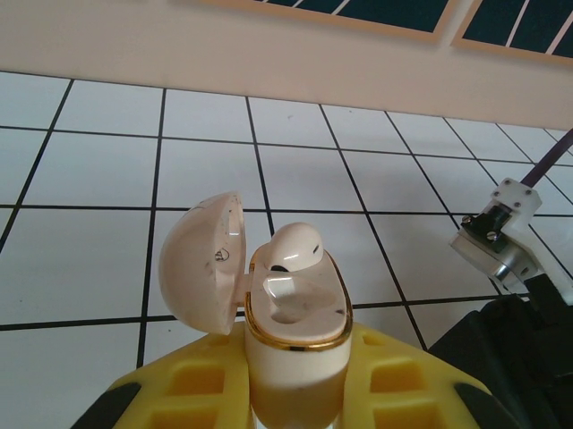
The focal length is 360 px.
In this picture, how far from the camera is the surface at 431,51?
452 millimetres
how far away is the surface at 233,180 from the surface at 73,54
234 millimetres
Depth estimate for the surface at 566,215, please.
424 millimetres
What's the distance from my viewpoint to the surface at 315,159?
393 millimetres
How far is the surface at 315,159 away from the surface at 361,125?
112 millimetres
